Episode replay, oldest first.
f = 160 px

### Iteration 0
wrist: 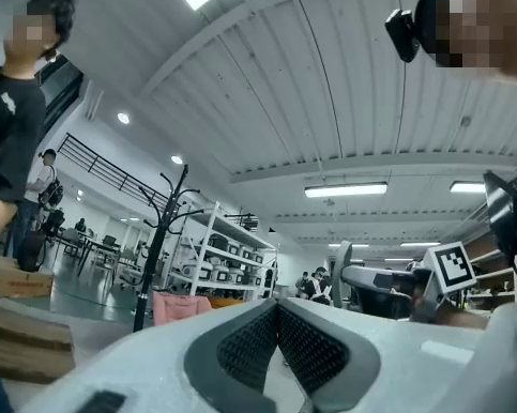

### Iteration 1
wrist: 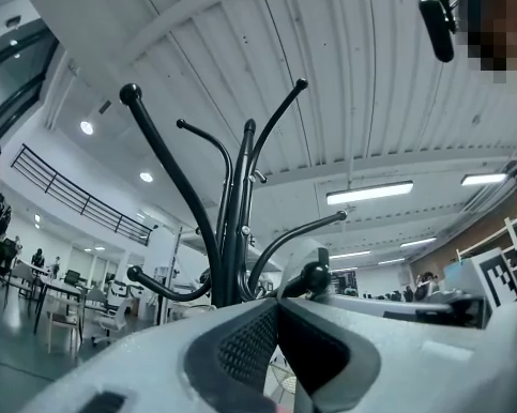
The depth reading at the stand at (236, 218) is 0.23 m.
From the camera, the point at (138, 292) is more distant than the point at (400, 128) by 3.23 m.
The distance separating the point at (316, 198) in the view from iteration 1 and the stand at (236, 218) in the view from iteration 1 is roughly 2.52 m.
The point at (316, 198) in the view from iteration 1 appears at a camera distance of 2.55 m.
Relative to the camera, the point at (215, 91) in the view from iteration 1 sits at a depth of 1.30 m.
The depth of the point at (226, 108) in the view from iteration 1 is 1.45 m.
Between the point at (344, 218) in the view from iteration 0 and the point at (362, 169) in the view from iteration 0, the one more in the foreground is the point at (362, 169) in the view from iteration 0.
